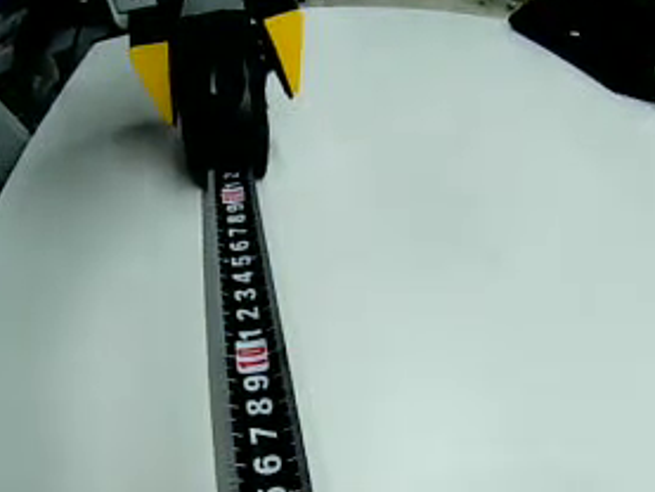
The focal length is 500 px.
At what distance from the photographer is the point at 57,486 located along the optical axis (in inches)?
5.20

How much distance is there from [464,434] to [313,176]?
0.154 m

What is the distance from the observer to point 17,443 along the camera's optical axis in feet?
0.471

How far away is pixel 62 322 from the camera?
0.186 metres

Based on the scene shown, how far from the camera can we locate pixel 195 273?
0.205 m

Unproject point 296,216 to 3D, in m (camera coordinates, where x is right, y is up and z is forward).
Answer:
(-0.014, 0.014, 0.233)

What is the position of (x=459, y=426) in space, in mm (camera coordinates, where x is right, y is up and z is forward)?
(44, -57, 151)

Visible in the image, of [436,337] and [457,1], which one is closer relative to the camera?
[436,337]

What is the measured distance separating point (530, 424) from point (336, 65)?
31.7 cm

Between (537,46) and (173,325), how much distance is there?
483 mm

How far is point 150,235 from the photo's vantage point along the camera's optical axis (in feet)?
0.739

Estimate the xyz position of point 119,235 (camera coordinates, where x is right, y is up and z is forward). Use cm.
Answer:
(-9.8, 0.9, 22.7)

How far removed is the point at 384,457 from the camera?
0.143 meters

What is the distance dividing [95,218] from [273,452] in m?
0.162

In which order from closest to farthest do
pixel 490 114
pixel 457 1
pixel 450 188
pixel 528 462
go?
pixel 528 462
pixel 450 188
pixel 490 114
pixel 457 1

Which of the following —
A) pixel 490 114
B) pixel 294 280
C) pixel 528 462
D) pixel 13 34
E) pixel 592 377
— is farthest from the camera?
pixel 13 34

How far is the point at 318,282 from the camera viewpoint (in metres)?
0.200

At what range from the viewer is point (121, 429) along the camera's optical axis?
0.489ft

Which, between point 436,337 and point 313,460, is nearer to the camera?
point 313,460

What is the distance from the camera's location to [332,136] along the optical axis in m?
0.291

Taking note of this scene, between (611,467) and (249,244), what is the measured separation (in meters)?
0.166

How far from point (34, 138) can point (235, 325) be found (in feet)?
0.852

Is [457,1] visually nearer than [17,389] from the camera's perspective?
No
